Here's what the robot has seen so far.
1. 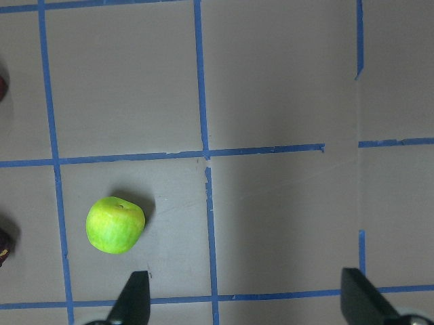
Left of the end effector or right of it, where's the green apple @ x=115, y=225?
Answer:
left
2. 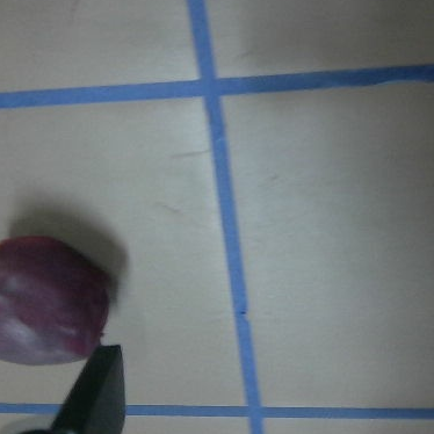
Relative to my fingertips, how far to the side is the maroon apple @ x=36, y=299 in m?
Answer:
left by 0.130 meters
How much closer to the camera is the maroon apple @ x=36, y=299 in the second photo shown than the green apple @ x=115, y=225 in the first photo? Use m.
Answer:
0.128 meters
